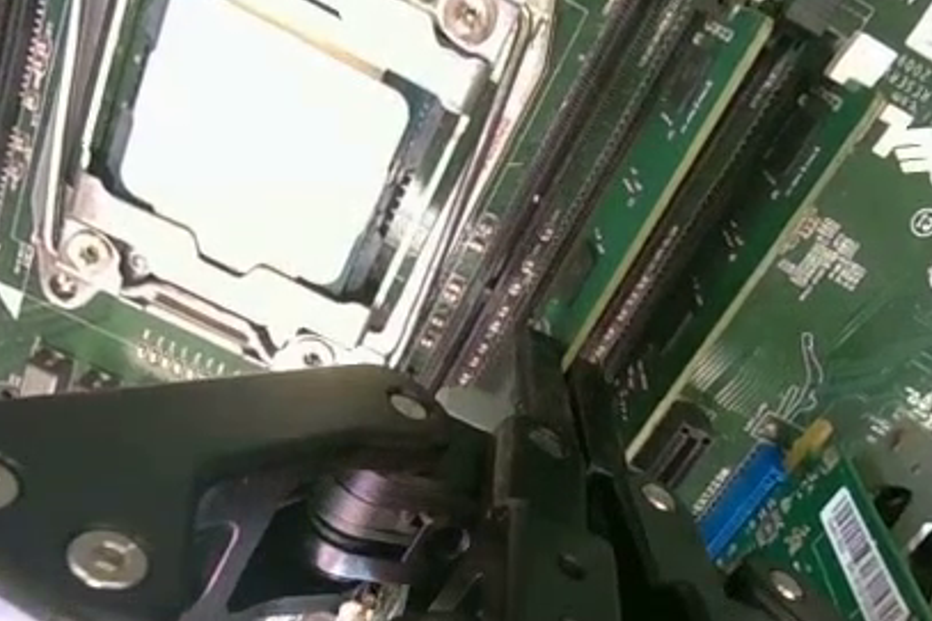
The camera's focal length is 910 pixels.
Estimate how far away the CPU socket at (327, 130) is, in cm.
15.9
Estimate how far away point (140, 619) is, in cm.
7.1
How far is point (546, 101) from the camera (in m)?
0.15
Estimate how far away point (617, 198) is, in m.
0.16
